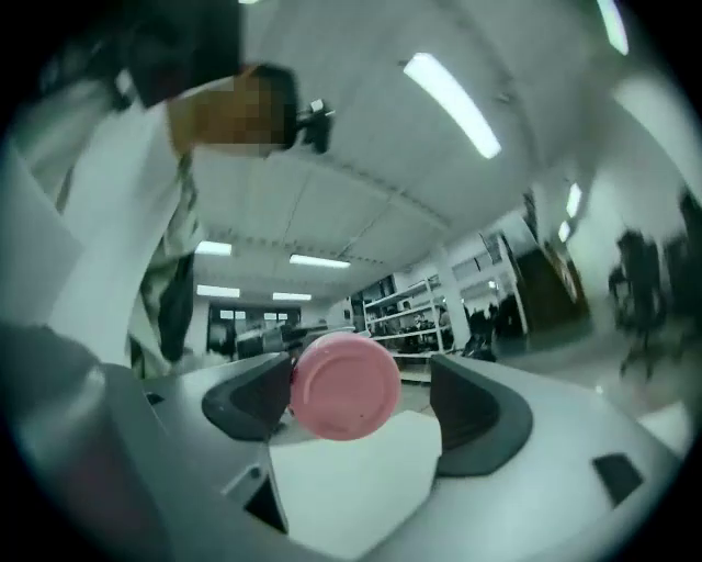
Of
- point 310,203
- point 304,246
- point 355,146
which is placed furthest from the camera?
point 304,246

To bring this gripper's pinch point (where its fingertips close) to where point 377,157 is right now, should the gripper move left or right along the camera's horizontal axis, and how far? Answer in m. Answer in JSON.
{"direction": "right", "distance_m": 0.278}

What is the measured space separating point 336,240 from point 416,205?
1603 mm

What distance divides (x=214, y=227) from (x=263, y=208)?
1.086 metres

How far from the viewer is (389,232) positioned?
3.092m

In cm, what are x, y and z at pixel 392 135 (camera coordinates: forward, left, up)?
(142.0, -39.9, 149.9)

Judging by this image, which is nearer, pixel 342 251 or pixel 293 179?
pixel 293 179

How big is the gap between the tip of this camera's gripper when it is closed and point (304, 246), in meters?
3.353

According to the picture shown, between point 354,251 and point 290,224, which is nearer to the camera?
point 290,224

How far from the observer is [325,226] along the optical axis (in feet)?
9.067

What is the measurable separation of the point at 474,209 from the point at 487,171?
88.0 centimetres

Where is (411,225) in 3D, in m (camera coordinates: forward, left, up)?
(2.948, -1.078, 0.965)

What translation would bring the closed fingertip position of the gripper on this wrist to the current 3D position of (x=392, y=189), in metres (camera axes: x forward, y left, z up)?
(2.021, -0.532, 1.276)

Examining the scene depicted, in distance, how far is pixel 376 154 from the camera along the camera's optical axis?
5.337 feet

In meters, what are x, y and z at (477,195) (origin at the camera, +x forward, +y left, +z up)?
(2.278, -2.100, 1.382)

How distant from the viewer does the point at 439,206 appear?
8.292 feet

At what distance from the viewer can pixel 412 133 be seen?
1.394 m

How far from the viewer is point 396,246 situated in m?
3.593

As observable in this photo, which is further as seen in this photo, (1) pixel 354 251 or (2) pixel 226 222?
(1) pixel 354 251

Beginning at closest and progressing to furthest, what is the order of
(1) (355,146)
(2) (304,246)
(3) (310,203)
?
(1) (355,146) → (3) (310,203) → (2) (304,246)

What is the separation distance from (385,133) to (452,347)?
10.647ft

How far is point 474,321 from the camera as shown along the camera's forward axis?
210.7 centimetres

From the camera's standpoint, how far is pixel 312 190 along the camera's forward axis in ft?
6.610

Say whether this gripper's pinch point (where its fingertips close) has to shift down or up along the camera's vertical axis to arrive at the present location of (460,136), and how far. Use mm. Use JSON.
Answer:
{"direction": "up", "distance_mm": 1677}

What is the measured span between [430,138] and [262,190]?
84.04 inches

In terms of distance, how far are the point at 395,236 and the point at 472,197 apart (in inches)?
62.58

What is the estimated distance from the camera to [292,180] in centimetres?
181.8
